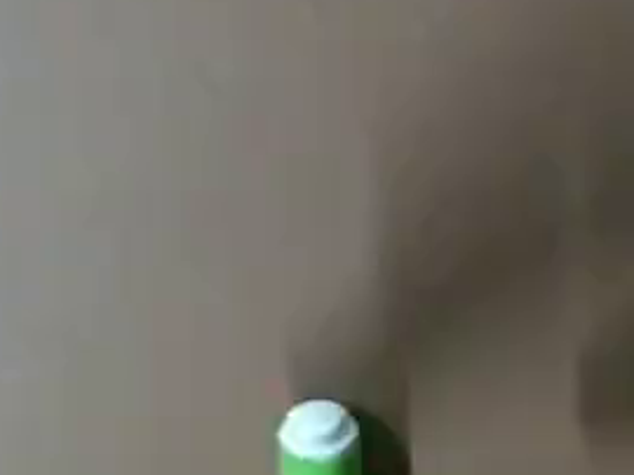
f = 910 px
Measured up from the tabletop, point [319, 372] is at 0.00 m.
